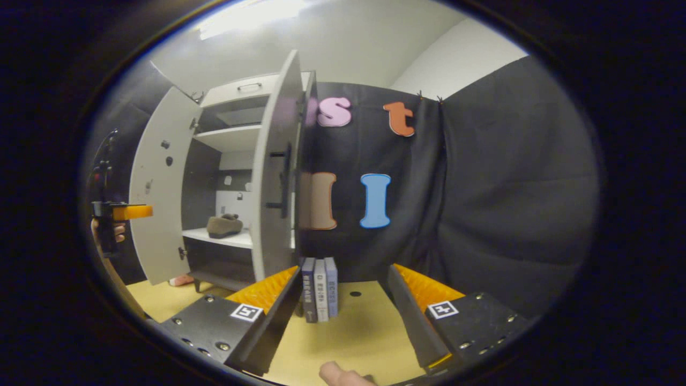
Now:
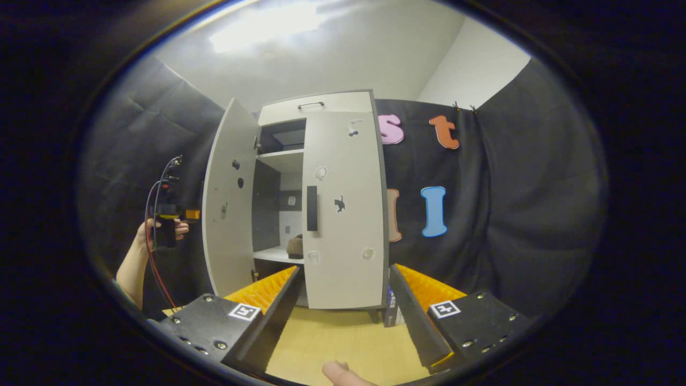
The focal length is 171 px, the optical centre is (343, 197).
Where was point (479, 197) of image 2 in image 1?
[430, 190]
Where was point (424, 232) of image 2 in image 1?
[363, 223]
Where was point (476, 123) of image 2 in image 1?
[440, 112]
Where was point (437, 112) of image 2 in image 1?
[395, 99]
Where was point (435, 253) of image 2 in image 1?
[374, 246]
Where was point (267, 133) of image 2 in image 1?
[209, 112]
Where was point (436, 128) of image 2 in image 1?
[390, 114]
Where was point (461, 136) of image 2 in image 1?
[418, 125]
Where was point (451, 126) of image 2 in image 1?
[408, 114]
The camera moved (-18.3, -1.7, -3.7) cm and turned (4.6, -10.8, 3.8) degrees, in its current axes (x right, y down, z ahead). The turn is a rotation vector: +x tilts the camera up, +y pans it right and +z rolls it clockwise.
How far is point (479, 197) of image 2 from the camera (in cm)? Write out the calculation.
Match in image 1: (430, 190)
Lens distortion: too large to triangulate
Depth ~ 82.0 cm
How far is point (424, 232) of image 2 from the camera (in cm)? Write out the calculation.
Match in image 1: (363, 223)
Lens distortion: too large to triangulate
Depth ~ 86.9 cm
